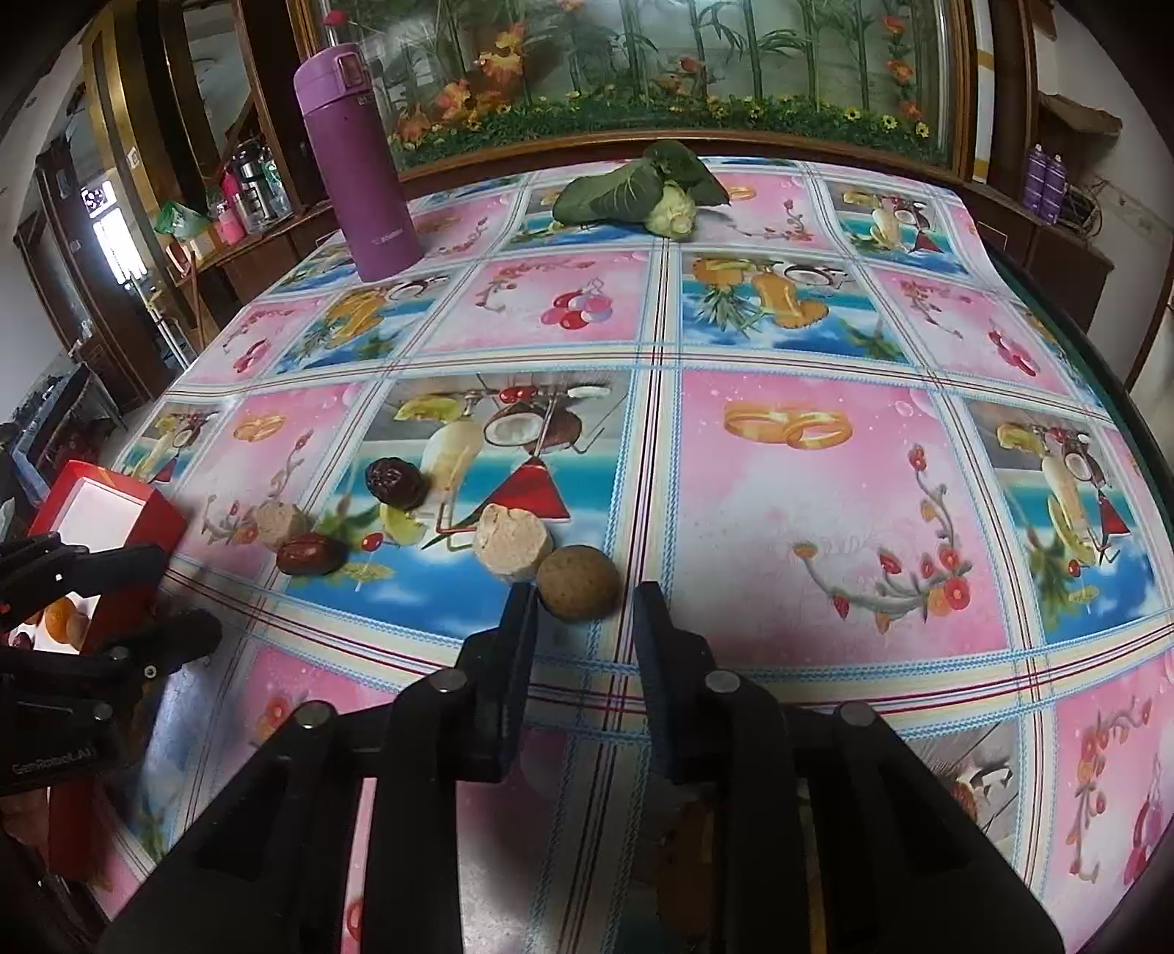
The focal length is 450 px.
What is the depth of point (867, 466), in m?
0.148
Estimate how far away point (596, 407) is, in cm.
18.7
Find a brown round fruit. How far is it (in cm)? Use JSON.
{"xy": [578, 584], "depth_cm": 11.9}
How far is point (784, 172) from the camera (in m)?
0.327
